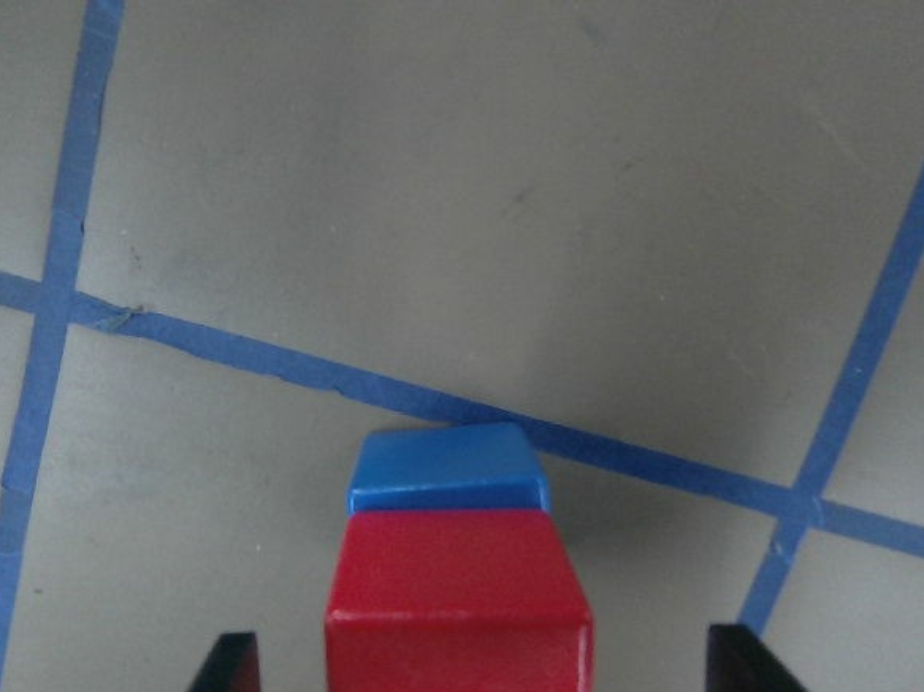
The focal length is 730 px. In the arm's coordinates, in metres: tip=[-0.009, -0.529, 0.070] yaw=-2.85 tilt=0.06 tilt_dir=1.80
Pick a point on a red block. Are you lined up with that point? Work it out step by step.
Red block: at (460, 632)
Spot straight below the gripper: (479, 649)
Error right in the picture ≈ -0.006 m
Error up in the picture ≈ 0.016 m
Picture right, in the arm's axes = (cos(yaw), sin(yaw)) = (cos(-2.85), sin(-2.85)) = (-0.958, -0.287)
Picture up, in the arm's axes = (-sin(yaw), cos(yaw)) = (0.287, -0.958)
Move = error right * picture right + error up * picture up = -0.006 * (-0.958, -0.287) + 0.016 * (0.287, -0.958) = (0.010, -0.014) m
Target = tip + move = (-0.009, -0.529) + (0.010, -0.014) = (0.001, -0.543) m
Distance to move = sqrt(0.010^2 + (-0.014)^2) = 0.017 m
Lined up (within 0.02 m)? 0.017 < 0.02, so yes
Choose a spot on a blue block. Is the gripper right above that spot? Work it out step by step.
Blue block: at (447, 472)
Spot straight below the gripper: (479, 649)
Error right in the picture ≈ -0.006 m
Error up in the picture ≈ 0.031 m
Picture right, in the arm's axes = (cos(yaw), sin(yaw)) = (cos(-2.85), sin(-2.85)) = (-0.958, -0.287)
Picture up, in the arm's axes = (-sin(yaw), cos(yaw)) = (0.287, -0.958)
Move = error right * picture right + error up * picture up = -0.006 * (-0.958, -0.287) + 0.031 * (0.287, -0.958) = (0.015, -0.028) m
Target = tip + move = (-0.009, -0.529) + (0.015, -0.028) = (0.006, -0.557) m
Distance to move = sqrt(0.015^2 + (-0.028)^2) = 0.032 m
Lined up (within 0.02 m)? 0.032 >= 0.02, so no
